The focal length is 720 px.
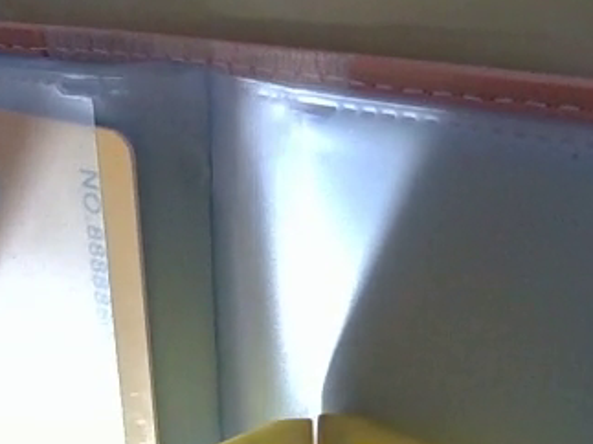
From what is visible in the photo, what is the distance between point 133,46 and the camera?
0.090 meters

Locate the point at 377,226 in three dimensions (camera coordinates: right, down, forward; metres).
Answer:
(0.009, 0.000, 0.082)

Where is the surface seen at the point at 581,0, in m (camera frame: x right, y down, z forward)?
(0.027, -0.021, 0.065)

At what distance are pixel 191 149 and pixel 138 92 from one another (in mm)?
10

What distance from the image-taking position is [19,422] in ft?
0.371

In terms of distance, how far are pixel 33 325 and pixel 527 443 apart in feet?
0.220

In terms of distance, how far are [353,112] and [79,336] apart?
0.049m

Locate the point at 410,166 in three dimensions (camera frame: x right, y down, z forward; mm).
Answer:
(12, -6, 77)

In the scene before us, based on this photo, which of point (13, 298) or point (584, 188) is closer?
point (584, 188)

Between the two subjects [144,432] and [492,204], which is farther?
[144,432]

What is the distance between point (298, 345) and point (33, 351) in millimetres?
39

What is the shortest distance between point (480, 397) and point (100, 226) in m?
0.050

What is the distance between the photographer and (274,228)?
8.9cm

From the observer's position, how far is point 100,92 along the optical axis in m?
0.081

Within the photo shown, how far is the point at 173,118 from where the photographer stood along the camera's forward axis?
85 mm

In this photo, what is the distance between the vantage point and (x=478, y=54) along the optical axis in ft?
0.234

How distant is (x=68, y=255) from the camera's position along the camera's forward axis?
0.093 metres

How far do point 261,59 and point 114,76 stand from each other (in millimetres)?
17

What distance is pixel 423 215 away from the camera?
0.079 meters

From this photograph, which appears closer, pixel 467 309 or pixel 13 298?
pixel 467 309

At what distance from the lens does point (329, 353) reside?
9.3 centimetres
